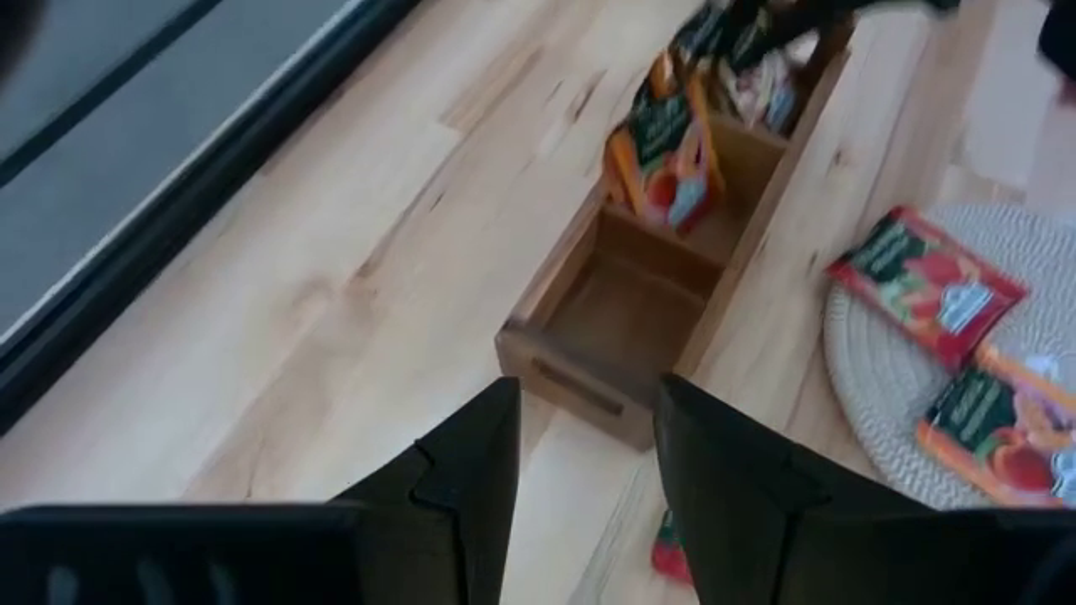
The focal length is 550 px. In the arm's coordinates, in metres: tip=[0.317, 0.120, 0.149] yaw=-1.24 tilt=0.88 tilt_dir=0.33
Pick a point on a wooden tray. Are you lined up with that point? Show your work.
Wooden tray: pixel (614, 320)
Spot straight below the gripper: (565, 528)
Gap right in the image ≈ 0.026 m
Gap up in the image ≈ 0.096 m
Image right, in the arm's axes = (cos(yaw), sin(yaw)) = (cos(-1.24), sin(-1.24)) = (0.325, -0.946)
Image up, in the arm's axes = (-sin(yaw), cos(yaw)) = (0.946, 0.325)
Move = gap right × image right + gap up × image up = 0.026 × (0.325, -0.946) + 0.096 × (0.946, 0.325) = (0.099, 0.007) m
New position = tip + move = (0.317, 0.120) + (0.099, 0.007) = (0.416, 0.127) m
Length of the move = √(0.099² + 0.007²) = 0.099 m
Lined up (within 0.02 m)? 0.099 ≥ 0.02, so no
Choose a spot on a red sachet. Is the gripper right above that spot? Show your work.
Red sachet: pixel (938, 291)
Spot straight below the gripper: (565, 528)
Gap right in the image ≈ 0.186 m
Gap up in the image ≈ 0.105 m
Image right, in the arm's axes = (cos(yaw), sin(yaw)) = (cos(-1.24), sin(-1.24)) = (0.325, -0.946)
Image up, in the arm's axes = (-sin(yaw), cos(yaw)) = (0.946, 0.325)
Move = gap right × image right + gap up × image up = 0.186 × (0.325, -0.946) + 0.105 × (0.946, 0.325) = (0.160, -0.142) m
New position = tip + move = (0.317, 0.120) + (0.160, -0.142) = (0.477, -0.022) m
Length of the move = √(0.160² + (-0.142)²) = 0.214 m
Lined up (within 0.02 m)? 0.214 ≥ 0.02, so no
